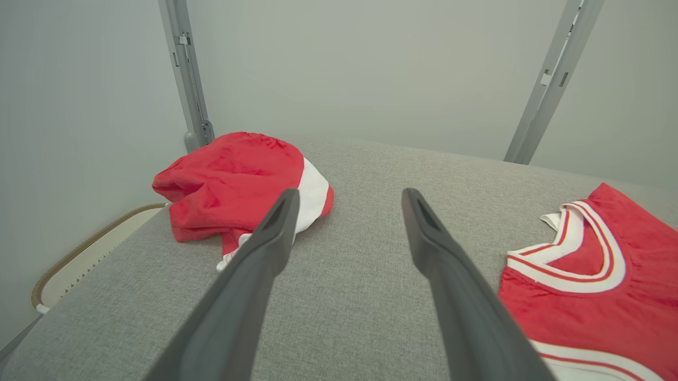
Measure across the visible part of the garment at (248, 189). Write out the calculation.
Real span ≈ 17.9 cm
Edge pixels: (172, 227), (307, 160)
Span in the image = √((307 − 172)² + (227 − 160)²) = 151 px
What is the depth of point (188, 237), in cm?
25.3
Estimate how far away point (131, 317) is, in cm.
19.7
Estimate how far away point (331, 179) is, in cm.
35.6
